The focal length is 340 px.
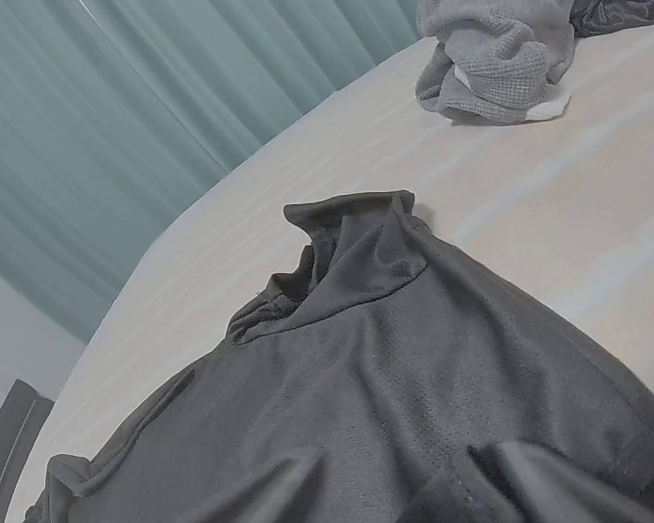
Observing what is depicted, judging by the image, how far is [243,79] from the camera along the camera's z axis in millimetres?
1314

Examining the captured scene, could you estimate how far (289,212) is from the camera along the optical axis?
10.09 inches

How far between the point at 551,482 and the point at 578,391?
0.094 feet

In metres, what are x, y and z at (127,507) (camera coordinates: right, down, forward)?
(-0.149, 0.166, 0.195)

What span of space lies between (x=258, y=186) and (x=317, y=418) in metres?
0.533

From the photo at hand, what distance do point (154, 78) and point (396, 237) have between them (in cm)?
155.1

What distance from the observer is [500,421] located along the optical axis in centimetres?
8.8

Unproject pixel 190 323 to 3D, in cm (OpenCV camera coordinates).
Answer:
(-14.2, 6.2, 34.6)

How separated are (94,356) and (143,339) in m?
0.338

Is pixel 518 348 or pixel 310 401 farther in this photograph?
pixel 310 401

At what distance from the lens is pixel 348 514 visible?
0.099 meters

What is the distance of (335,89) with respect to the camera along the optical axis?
4.380 feet

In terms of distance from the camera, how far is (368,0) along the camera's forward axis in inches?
44.62

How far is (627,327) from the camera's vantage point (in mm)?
80

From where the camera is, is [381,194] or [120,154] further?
[120,154]

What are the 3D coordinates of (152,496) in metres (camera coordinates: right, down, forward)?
(-0.119, 0.145, 0.185)

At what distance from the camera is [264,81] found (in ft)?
4.318

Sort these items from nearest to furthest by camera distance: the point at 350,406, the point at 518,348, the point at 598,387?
the point at 598,387, the point at 518,348, the point at 350,406

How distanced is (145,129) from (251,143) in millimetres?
488

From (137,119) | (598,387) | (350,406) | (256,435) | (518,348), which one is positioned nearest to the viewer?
(598,387)

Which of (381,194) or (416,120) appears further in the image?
(416,120)

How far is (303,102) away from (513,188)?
1.368m

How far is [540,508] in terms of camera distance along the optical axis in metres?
0.055
